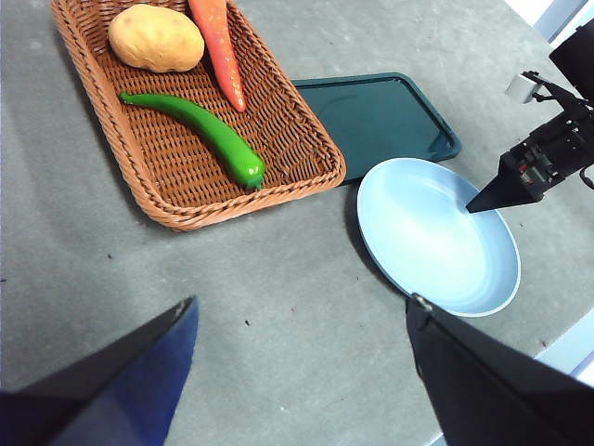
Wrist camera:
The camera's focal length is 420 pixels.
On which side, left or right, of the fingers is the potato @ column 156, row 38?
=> left
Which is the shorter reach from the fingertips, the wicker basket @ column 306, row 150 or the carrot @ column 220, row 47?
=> the wicker basket
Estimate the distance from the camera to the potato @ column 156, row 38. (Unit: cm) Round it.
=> about 41 centimeters
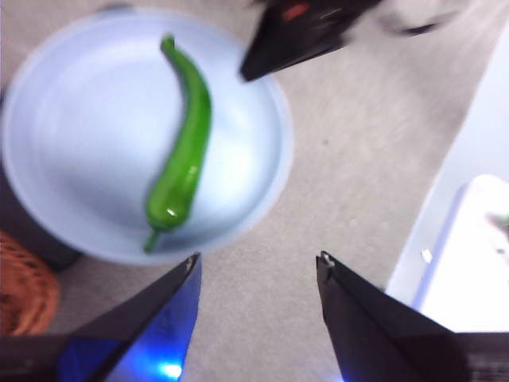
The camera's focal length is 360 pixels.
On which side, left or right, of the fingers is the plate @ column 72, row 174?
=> left
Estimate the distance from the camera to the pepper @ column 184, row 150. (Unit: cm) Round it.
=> about 26 centimeters
